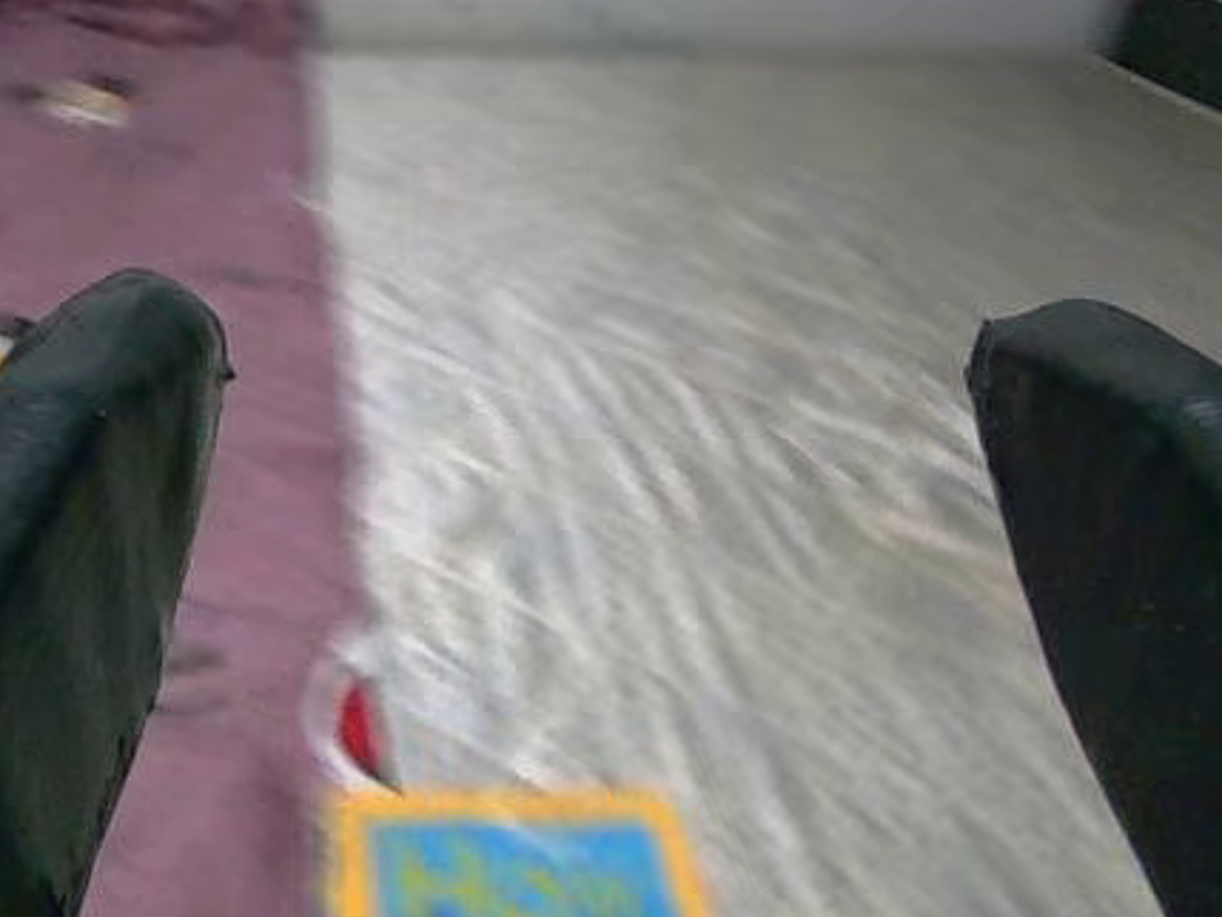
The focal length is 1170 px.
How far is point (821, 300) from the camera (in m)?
0.99
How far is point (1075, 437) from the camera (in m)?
0.09
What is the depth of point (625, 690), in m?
0.60
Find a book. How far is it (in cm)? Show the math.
Pixel: (517, 895)
Endpoints: (326, 881), (702, 881)
Span in the image = 702 - 326 = 376 px
Real span ~ 16.0 cm
Depth = focal length * real span / span in the image = 1170 * 16.0 / 376 = 49.8 cm
